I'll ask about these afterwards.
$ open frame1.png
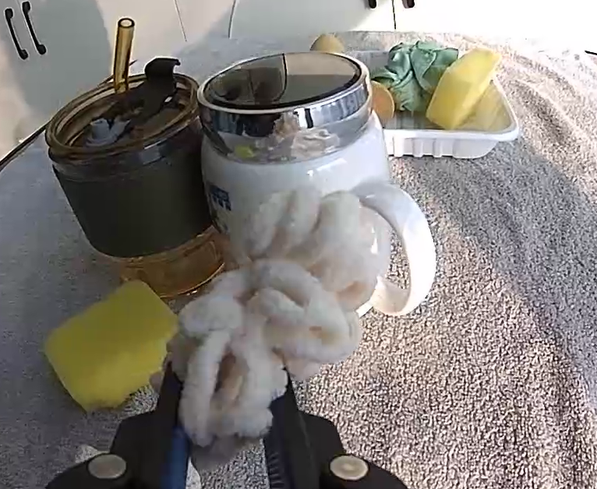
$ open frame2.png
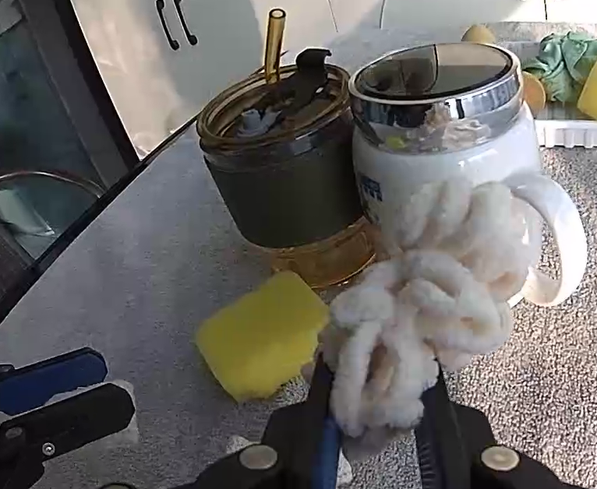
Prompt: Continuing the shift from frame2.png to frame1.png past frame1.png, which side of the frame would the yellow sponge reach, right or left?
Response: left

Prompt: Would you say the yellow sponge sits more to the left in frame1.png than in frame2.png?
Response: yes

